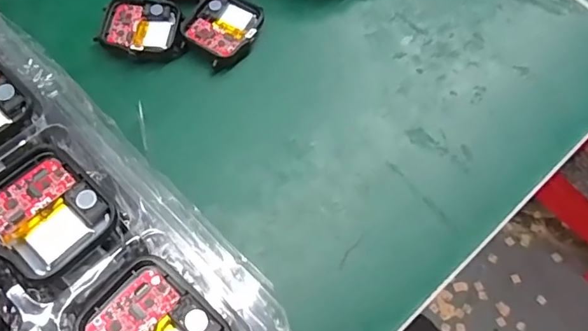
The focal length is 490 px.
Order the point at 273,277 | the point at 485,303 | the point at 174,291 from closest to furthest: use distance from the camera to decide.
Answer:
the point at 174,291
the point at 273,277
the point at 485,303

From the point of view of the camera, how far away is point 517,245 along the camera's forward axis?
107.2 centimetres

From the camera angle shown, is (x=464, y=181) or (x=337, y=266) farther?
(x=464, y=181)

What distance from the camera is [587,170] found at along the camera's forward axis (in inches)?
46.60

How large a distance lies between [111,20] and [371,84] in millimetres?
153

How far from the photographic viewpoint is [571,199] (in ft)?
3.261

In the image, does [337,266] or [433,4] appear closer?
[337,266]

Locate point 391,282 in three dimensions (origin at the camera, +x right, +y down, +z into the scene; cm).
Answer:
(4.5, 5.6, 24.4)

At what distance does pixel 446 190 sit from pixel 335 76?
8.6 centimetres

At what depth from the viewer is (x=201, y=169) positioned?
0.817ft

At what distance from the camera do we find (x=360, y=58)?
0.960 ft

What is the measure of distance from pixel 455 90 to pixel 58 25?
0.230 metres

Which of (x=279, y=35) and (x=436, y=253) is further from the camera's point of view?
(x=279, y=35)

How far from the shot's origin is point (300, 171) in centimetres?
25.9

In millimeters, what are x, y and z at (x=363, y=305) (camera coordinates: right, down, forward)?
(31, 66, 238)

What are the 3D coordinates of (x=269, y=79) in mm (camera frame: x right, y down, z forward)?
(-15, -48, 279)

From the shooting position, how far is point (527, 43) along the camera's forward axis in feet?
1.024

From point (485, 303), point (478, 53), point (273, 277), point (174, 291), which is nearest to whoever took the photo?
point (174, 291)

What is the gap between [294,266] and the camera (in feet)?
0.785

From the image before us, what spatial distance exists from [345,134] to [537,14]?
14.8 centimetres

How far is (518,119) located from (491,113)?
0.050ft

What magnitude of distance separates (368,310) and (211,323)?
0.104 m

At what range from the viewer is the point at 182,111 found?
0.262 metres
